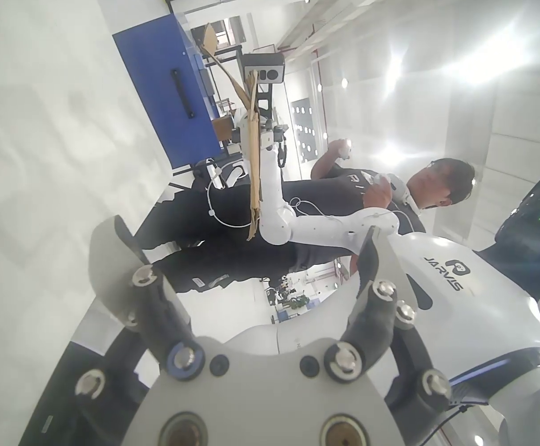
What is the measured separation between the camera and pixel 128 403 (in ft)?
0.205

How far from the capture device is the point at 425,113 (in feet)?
13.931

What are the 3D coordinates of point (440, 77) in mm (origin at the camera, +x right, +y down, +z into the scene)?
(3221, -2740, 3734)

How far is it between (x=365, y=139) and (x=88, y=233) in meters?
6.712

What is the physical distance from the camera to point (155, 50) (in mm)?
557

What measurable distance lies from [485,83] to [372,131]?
261.4 centimetres

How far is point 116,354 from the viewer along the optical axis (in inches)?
2.83

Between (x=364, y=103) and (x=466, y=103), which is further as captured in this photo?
(x=364, y=103)

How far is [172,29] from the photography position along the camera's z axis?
1.792ft

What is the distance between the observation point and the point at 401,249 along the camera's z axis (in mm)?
407

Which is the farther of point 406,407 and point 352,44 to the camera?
point 352,44

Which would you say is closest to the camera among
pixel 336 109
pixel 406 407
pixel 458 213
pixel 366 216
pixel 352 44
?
pixel 406 407

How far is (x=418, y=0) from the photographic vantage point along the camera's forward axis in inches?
139.81

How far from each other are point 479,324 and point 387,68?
6.234m

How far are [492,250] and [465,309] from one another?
207 millimetres

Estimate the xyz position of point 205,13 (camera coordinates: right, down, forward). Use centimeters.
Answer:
(-144.5, -471.3, 437.8)

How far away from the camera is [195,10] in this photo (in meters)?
4.274

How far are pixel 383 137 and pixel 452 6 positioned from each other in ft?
8.903

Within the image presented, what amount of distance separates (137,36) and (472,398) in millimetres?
1066

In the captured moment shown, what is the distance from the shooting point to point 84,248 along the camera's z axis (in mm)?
249

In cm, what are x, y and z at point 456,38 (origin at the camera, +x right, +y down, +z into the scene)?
(323.2, -319.2, 326.2)

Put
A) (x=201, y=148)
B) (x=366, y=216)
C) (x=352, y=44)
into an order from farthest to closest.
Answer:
1. (x=352, y=44)
2. (x=201, y=148)
3. (x=366, y=216)

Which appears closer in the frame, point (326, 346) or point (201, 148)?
point (326, 346)
